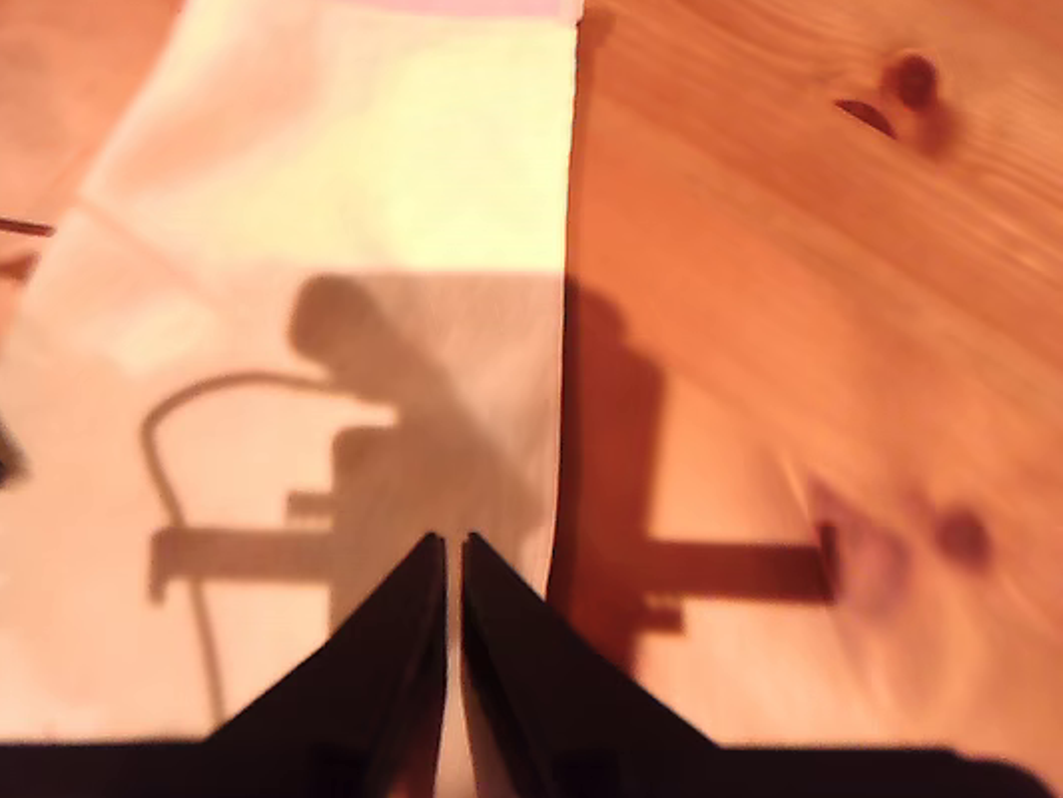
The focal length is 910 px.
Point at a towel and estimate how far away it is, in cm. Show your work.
Position in the image: (280, 366)
Edge pixels: (13, 329), (543, 580)
Span in the image = √((543 - 13)² + (580 - 329)²) = 586 px
Actual span ≈ 19.2 cm
Distance from the camera = focal length × actual span / span in the image = 910 × 19.2 / 586 = 29.8 cm
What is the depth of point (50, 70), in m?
0.323
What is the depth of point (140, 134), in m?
0.312
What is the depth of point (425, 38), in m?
0.297
